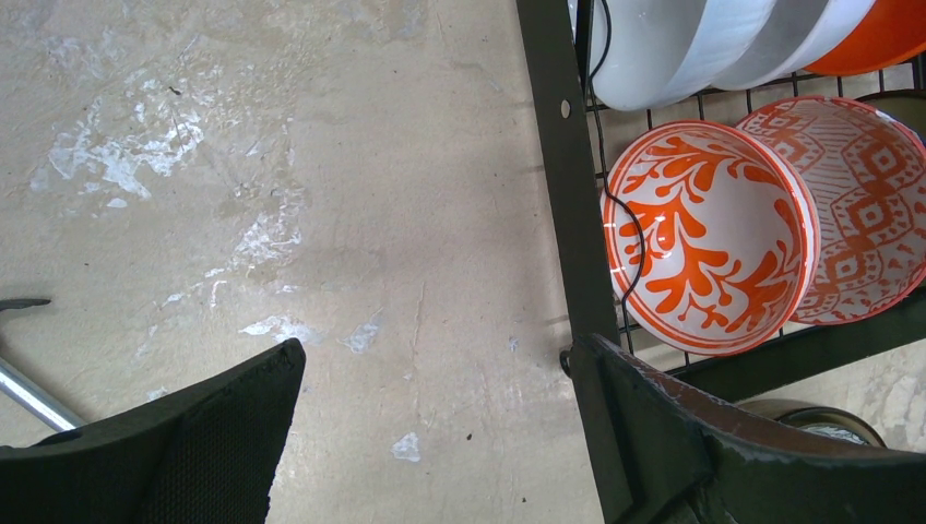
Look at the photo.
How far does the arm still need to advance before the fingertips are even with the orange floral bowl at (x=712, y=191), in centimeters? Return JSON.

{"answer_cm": 11.8}

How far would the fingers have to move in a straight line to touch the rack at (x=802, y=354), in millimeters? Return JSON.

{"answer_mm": 232}

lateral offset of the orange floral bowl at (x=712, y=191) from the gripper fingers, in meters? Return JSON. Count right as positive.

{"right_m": 0.139}

